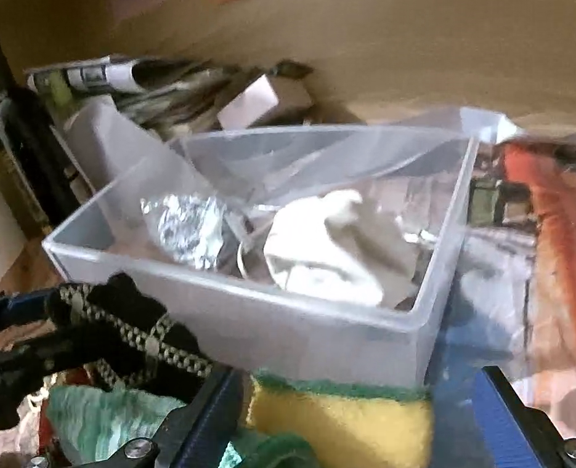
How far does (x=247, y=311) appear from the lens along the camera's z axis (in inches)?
5.72

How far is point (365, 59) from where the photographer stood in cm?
34.9

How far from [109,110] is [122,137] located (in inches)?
1.35

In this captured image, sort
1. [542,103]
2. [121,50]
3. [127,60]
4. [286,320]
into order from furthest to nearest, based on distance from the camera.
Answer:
1. [121,50]
2. [127,60]
3. [542,103]
4. [286,320]

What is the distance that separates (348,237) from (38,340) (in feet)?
0.506

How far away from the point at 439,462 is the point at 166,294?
14.3 centimetres

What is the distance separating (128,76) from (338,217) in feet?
0.900

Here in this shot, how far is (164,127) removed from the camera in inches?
14.46

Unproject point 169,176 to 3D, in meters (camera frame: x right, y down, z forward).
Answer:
(-0.107, -0.053, 0.327)

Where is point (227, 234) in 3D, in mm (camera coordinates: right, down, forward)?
(-40, 0, 249)

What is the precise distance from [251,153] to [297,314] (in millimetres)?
224

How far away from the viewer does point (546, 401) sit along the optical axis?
0.126 metres

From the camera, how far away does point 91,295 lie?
0.167 metres

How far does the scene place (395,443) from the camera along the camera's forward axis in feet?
0.313

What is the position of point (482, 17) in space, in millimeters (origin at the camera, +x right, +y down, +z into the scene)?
(161, -202, 268)

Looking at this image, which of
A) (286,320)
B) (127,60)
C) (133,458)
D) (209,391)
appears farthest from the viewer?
(127,60)

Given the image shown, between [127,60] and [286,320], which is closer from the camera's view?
[286,320]

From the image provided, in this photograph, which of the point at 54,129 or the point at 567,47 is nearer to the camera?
the point at 567,47

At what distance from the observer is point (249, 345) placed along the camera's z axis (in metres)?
0.172

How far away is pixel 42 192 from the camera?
339 mm

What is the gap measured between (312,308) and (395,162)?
0.574 ft

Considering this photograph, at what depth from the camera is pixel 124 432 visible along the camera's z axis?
0.111 meters

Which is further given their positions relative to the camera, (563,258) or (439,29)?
(439,29)
